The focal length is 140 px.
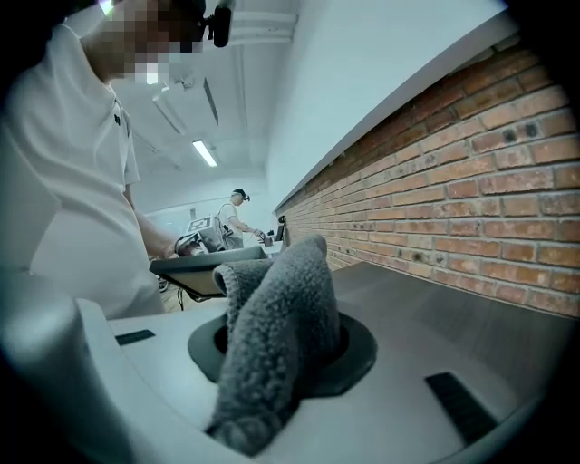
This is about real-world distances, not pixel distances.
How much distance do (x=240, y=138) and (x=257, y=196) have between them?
1.74 meters

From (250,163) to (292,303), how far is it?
4.35 metres

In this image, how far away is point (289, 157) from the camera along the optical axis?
4.870ft

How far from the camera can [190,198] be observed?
3.42 metres

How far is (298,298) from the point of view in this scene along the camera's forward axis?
6.5 centimetres

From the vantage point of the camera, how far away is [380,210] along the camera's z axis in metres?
0.62

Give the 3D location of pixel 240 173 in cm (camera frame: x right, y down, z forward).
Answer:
(-143.9, -162.7, 377.3)

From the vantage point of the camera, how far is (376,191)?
62.4 centimetres

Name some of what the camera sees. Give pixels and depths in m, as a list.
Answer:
- cloth (273, 309): 0.059 m

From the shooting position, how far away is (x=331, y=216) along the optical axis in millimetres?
1121

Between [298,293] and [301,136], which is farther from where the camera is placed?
[301,136]

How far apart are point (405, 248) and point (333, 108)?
0.79 m

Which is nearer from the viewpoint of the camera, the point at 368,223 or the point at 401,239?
the point at 401,239

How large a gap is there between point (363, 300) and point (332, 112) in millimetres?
902

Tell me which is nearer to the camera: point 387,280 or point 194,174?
point 387,280

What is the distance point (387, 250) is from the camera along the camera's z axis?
60.0cm

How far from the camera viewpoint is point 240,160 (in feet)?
11.50

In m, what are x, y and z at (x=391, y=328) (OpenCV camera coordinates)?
(0.263, 0.256, 0.255)
